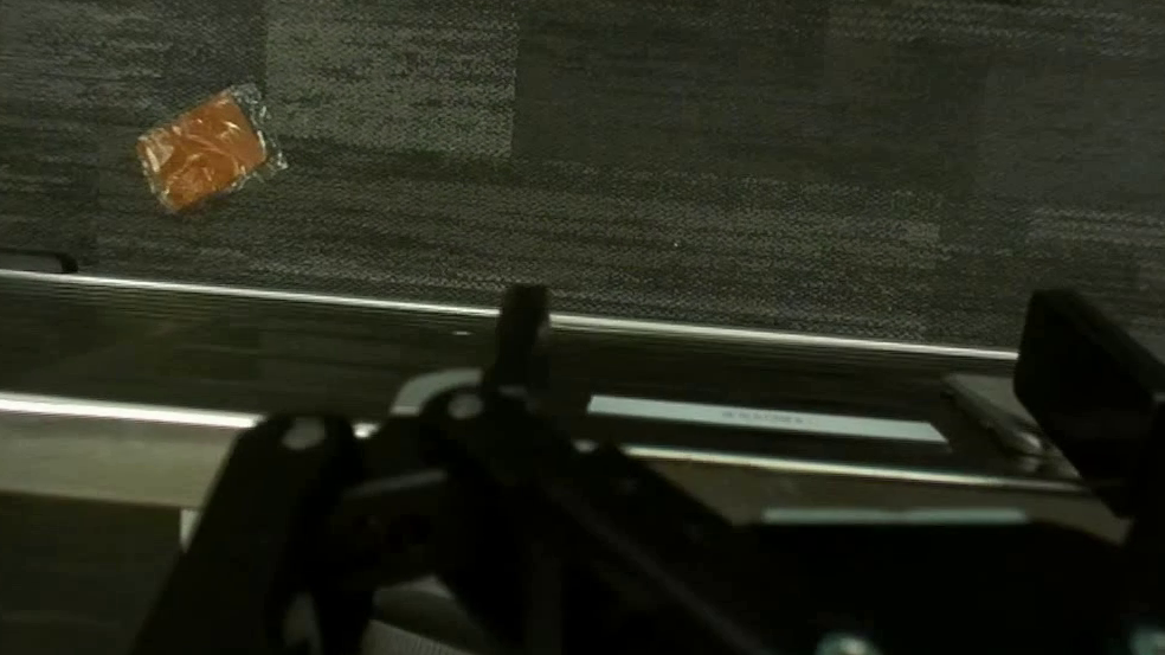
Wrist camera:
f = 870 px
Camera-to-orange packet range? 1027 millimetres
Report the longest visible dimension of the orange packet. 162 millimetres
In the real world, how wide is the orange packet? 110 millimetres
